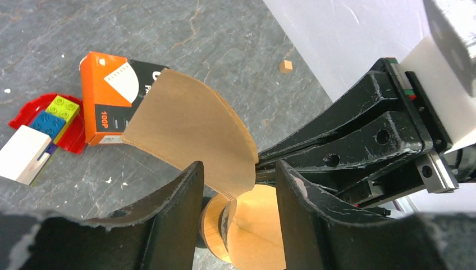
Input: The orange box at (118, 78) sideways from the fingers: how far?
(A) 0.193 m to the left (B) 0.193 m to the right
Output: A
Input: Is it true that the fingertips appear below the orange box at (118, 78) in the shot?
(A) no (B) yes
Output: B
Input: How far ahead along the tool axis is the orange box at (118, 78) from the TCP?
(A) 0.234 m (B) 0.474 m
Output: A
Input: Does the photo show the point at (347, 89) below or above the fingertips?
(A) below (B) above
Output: B
